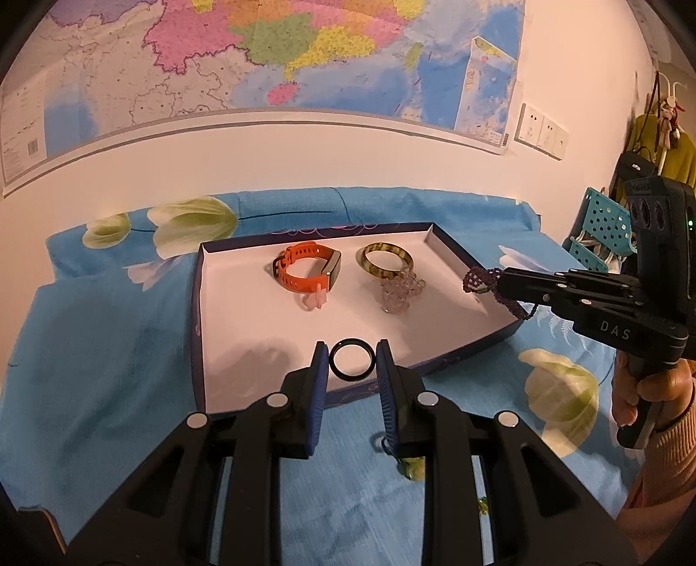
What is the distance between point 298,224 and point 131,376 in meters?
0.274

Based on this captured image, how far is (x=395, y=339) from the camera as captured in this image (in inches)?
8.94

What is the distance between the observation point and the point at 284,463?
13.5 centimetres

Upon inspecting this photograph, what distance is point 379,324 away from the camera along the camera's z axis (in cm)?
23.8

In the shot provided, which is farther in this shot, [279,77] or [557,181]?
[557,181]

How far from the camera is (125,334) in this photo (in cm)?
17.5

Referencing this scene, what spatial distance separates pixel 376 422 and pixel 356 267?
173mm

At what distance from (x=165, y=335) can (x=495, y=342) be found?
1.003 feet

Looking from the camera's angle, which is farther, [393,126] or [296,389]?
[393,126]

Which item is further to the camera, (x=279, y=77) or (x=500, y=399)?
(x=279, y=77)

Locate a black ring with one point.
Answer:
(351, 360)

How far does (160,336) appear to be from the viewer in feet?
0.609

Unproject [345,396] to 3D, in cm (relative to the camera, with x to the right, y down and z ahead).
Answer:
(-0.3, 7.6, 16.3)

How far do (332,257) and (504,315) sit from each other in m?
0.196

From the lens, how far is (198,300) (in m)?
0.200

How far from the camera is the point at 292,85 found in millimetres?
257

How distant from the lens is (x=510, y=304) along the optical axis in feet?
0.817

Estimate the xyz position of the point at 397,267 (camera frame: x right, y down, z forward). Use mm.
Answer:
(55, -16, 307)
